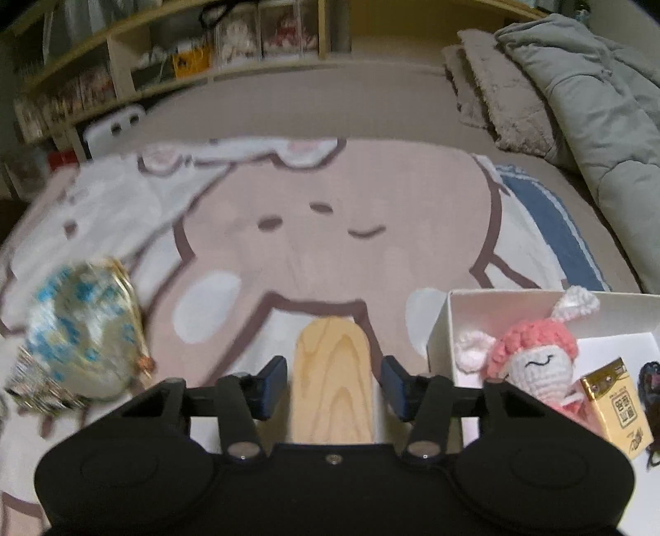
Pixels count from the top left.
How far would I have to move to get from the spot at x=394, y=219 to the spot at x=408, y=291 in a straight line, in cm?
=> 8.1 cm
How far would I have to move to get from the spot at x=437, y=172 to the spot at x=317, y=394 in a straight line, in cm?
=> 27.0 cm
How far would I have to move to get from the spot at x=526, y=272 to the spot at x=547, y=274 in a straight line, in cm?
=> 2.2 cm
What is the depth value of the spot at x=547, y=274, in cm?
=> 21.9 cm
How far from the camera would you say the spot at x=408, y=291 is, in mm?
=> 222 mm
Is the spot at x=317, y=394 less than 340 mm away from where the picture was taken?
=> yes
